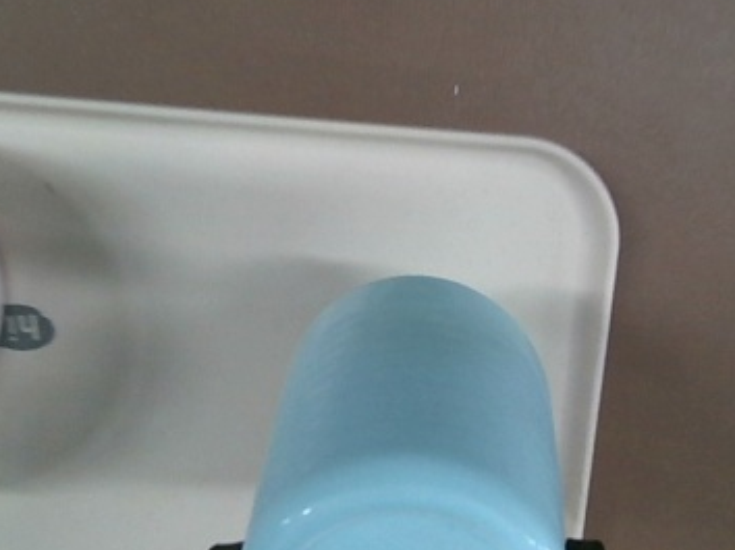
1. Depth of the point at (185, 459) from the viewer? No need to be exact.
about 11 in
2. Depth of the point at (131, 351) from the viewer? No need to be exact.
about 11 in
3. Depth of the point at (129, 90) from the viewer? No need to be exact.
about 11 in
4. Depth of the point at (13, 532) from the viewer? No need to be exact.
about 12 in
5. Depth of the point at (65, 44) from the viewer? No need to be exact.
about 11 in
6. Depth of the point at (117, 289) from the viewer? No need to be exact.
about 11 in
7. Need depth of the point at (615, 453) from the camera. No need to be exact.
about 11 in
